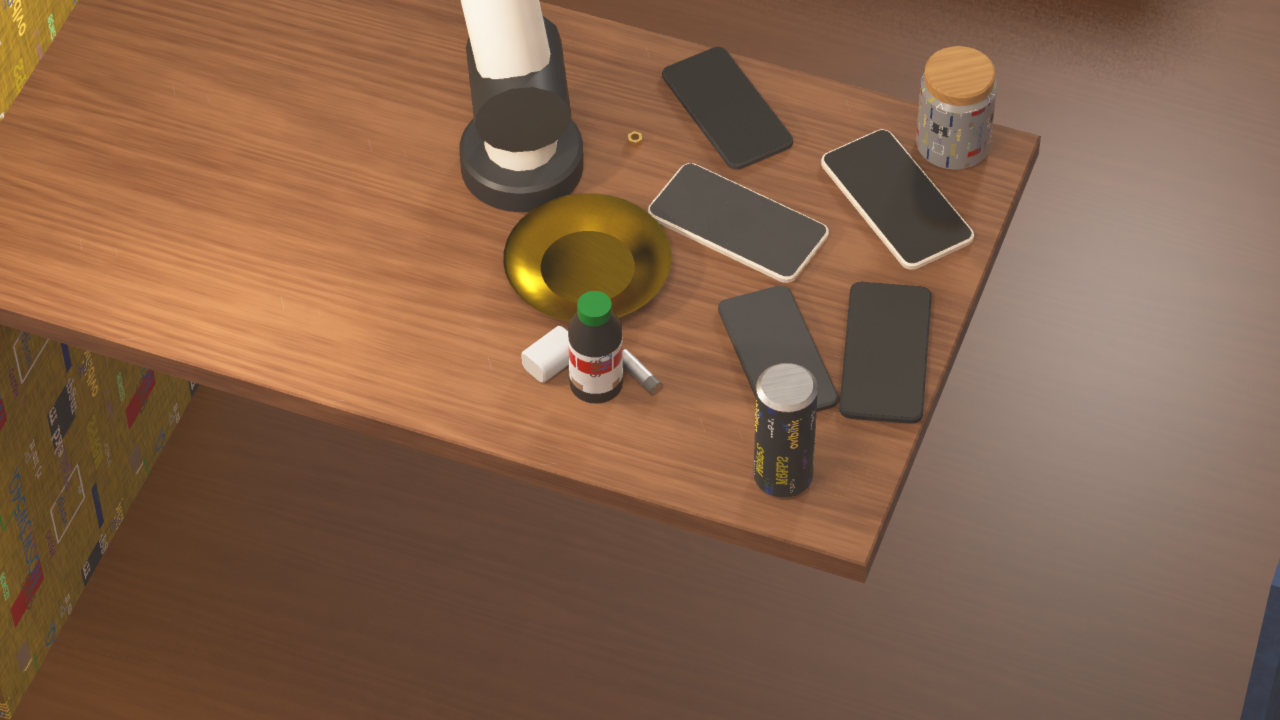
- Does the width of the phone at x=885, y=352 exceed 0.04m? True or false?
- True
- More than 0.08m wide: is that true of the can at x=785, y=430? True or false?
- False
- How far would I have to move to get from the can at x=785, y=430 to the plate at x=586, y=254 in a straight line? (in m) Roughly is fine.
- 0.3m
